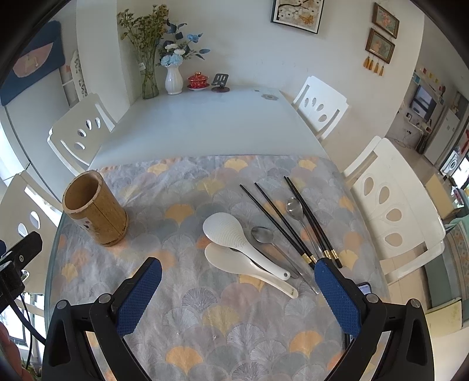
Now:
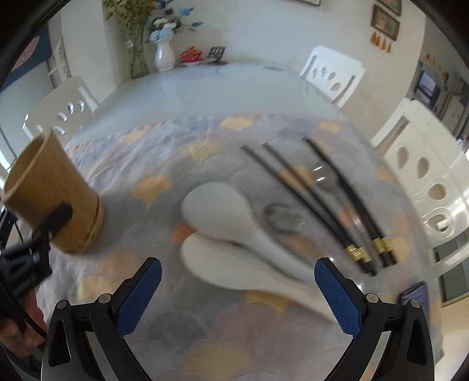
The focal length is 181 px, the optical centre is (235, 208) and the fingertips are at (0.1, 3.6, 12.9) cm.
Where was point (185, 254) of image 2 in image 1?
[206, 255]
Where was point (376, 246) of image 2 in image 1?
[325, 255]
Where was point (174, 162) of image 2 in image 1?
[194, 194]
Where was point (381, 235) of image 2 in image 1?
[330, 248]
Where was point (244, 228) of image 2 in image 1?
[239, 241]
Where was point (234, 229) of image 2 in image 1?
[233, 242]
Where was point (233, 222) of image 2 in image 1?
[233, 237]
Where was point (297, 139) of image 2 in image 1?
[279, 178]
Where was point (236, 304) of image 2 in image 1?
[234, 283]
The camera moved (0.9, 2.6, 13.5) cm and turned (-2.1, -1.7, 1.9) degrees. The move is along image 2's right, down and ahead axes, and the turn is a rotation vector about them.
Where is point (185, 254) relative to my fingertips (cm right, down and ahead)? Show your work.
Match in image 1: (206, 255)
Lens distortion: small
With the camera's turn undone = (206, 255) rotated by (2.1, 1.7, -1.9) degrees = (213, 249)
Shift in x = 213 − 185 = 28 px
Pixels from centre = 213 − 235 = -22 px
Depth = (focal length × move right − pixels from centre × move ahead) / shift = (181 × 0.9 − (-22) × 13.5) / 28 = (162.9 − (-297)) / 28 = 459.9 / 28 = 16.4 cm
Right of the camera ≈ -4.8 cm
Down from the camera ≈ 4.4 cm
Offset = (right, down, depth) − fingertips = (-4.8, 4.4, 16.4) − (0.1, 3.6, 12.9) = (-4.9, 0.8, 3.5) cm
Between the fingers? no
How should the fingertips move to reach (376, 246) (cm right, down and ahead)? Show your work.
Match in image 1: (325, 255)
Lens distortion: too large to triangulate
Depth ≈ 17.3 cm
Right of the camera ≈ 17.7 cm
Down from the camera ≈ 4.9 cm
Offset = (right, down, depth) − fingertips = (17.7, 4.9, 17.3) − (0.1, 3.6, 12.9) = (17.6, 1.3, 4.4) cm
Between the fingers? no
